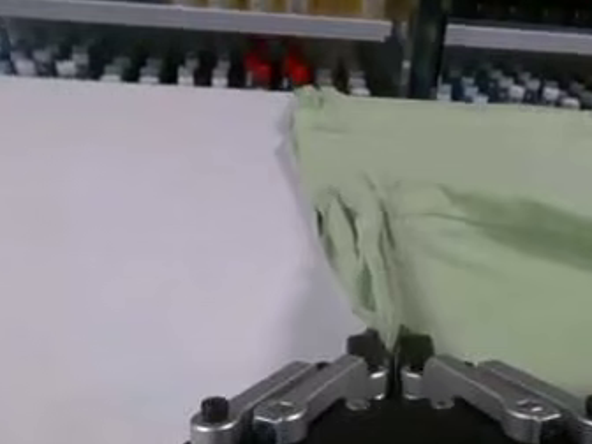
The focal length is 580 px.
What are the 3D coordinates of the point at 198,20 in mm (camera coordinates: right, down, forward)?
(-182, -381, 1110)

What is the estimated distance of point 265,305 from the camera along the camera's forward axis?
0.867ft

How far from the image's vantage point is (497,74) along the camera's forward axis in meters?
1.337

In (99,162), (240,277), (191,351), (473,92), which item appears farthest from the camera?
(473,92)

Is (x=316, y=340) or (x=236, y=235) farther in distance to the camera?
(x=236, y=235)

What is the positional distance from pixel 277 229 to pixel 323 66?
3.670ft

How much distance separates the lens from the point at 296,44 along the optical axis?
1.348m

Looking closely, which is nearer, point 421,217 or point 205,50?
point 421,217

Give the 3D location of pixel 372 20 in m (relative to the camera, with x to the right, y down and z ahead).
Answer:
(0.153, -0.399, 1.132)

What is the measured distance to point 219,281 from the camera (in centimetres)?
27.9

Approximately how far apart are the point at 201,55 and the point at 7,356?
47.25 inches

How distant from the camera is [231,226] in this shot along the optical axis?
1.049 feet

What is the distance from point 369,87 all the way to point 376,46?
0.092 metres

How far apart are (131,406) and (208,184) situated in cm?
16.9

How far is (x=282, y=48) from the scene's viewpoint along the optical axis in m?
1.325

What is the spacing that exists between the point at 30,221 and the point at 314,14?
0.947 metres

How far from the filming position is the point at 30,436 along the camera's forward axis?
0.205 m

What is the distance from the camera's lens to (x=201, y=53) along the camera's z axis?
136.1 cm

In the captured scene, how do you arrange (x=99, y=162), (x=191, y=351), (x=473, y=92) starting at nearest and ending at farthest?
(x=191, y=351)
(x=99, y=162)
(x=473, y=92)

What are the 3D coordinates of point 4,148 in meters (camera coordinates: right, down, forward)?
(-0.183, -0.046, 0.384)

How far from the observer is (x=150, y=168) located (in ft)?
1.226

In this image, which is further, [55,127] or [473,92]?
[473,92]

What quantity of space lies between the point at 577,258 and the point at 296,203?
0.511 ft
